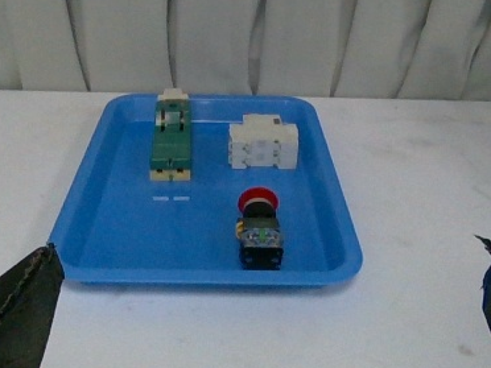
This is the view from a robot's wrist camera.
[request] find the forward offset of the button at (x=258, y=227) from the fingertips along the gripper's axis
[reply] The button at (x=258, y=227): 11.3 inches.
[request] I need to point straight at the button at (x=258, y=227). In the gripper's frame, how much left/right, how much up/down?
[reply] Shift 1.1 inches to the right and 9.0 inches down.
